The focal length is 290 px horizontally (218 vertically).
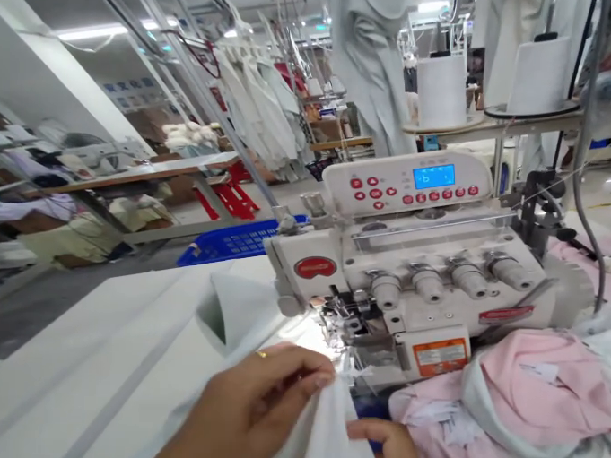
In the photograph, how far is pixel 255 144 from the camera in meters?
2.81

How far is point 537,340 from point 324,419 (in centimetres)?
20.5

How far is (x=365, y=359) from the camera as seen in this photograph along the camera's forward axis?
26.4 centimetres

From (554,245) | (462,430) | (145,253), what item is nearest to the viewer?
(462,430)

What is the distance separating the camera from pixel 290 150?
2597mm

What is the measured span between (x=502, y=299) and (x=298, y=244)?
19.6 centimetres

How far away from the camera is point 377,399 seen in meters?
0.28

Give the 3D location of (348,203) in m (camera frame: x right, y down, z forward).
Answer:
(0.042, -0.033, 0.284)

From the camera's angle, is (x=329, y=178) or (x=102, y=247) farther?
(x=102, y=247)

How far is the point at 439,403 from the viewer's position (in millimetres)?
229

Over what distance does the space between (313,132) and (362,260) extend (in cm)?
191.5

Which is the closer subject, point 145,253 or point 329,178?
point 329,178

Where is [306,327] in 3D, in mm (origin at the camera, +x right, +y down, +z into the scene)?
(0, 133, 293)

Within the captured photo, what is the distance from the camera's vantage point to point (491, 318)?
0.23 metres

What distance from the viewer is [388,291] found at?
197 mm

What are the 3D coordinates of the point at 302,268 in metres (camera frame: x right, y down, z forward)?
(-0.002, 0.043, 0.241)

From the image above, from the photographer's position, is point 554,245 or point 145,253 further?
point 145,253

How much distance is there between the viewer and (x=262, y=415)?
0.623 feet

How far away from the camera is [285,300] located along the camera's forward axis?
0.25 metres

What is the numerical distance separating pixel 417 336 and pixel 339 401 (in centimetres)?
9.4

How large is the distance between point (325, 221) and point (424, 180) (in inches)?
4.23

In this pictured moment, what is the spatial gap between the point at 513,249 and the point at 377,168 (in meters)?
0.15

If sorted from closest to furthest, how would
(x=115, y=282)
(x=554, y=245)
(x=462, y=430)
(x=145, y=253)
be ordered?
(x=462, y=430) → (x=554, y=245) → (x=115, y=282) → (x=145, y=253)
